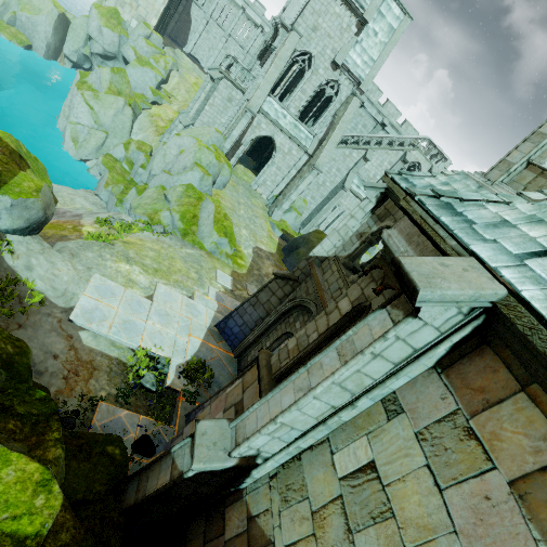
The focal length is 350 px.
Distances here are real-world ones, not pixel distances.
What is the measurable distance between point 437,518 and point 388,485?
24.5 inches

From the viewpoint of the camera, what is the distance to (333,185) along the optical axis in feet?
118

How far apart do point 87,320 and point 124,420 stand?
3.33 metres

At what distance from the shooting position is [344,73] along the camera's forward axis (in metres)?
29.8

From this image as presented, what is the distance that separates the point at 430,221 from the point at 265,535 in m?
5.23

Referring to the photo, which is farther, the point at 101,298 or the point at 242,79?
the point at 242,79

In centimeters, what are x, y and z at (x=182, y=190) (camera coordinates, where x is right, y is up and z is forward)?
(-558, 502, 2113)

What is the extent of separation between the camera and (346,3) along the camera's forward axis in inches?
1073

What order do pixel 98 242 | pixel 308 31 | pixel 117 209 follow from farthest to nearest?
1. pixel 308 31
2. pixel 117 209
3. pixel 98 242

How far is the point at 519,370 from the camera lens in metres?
3.61

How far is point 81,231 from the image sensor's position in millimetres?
15250

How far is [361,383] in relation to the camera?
460cm

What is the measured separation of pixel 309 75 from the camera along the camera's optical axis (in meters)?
29.6

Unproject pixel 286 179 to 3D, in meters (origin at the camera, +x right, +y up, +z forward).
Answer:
(1.15, 8.84, 33.34)

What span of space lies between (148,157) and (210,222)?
552 inches

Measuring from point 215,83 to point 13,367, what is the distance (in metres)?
29.2

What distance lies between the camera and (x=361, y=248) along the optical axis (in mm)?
10659

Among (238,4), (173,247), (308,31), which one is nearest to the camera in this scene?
(173,247)

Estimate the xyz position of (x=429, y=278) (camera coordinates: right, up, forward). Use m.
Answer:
(1.69, -0.07, 3.85)

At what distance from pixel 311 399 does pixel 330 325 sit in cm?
192

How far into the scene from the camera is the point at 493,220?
4888 millimetres

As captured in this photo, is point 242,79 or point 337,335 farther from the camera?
point 242,79

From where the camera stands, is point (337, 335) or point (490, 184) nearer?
point (337, 335)
